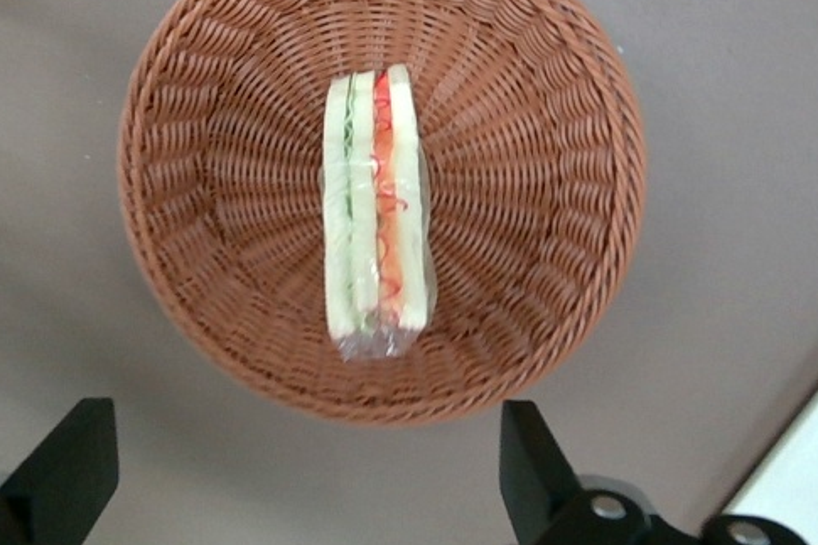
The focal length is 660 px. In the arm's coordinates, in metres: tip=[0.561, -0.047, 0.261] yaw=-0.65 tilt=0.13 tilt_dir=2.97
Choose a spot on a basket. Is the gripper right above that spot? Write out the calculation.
Basket: at (528, 113)
Spot straight below the gripper: (371, 235)
Offset right in the picture ≈ 0.085 m
Offset up in the picture ≈ 0.051 m
Picture right, in the arm's axes = (cos(yaw), sin(yaw)) = (cos(-0.65), sin(-0.65)) = (0.796, -0.605)
Picture up, in the arm's axes = (-sin(yaw), cos(yaw)) = (0.605, 0.796)
Move = offset right · picture right + offset up · picture up = 0.085 · (0.796, -0.605) + 0.051 · (0.605, 0.796) = (0.099, -0.011) m
Target = tip + move = (0.561, -0.047) + (0.099, -0.011) = (0.660, -0.058) m
Length of the move = √(0.099² + (-0.011)²) = 0.100 m
Lined up (within 0.02 m)? 0.100 ≥ 0.02, so no
